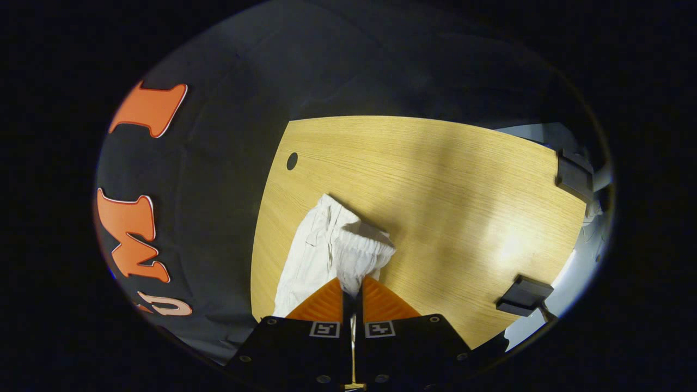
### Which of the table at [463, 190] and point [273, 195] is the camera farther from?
Point [273, 195].

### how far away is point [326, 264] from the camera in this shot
0.303 meters.

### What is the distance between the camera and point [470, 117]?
0.571 meters.

